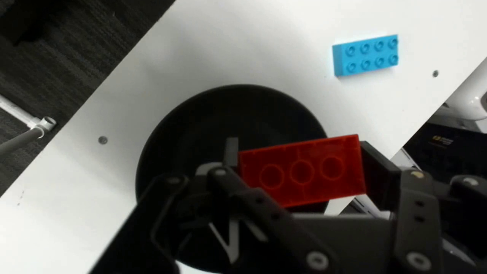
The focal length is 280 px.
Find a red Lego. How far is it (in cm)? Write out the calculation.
Location: (302, 173)
Endpoints: (297, 142), (306, 204)
Size in the image = sqrt((306 - 297)^2 + (204 - 142)^2) = 63 px
Actual size ≈ 3.4 cm
Distance from the camera = focal length * actual size / size in the image = 280 * 3.4 / 63 = 15.1 cm
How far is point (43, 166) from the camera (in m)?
0.264
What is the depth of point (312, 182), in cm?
15.0
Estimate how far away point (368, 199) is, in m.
0.885
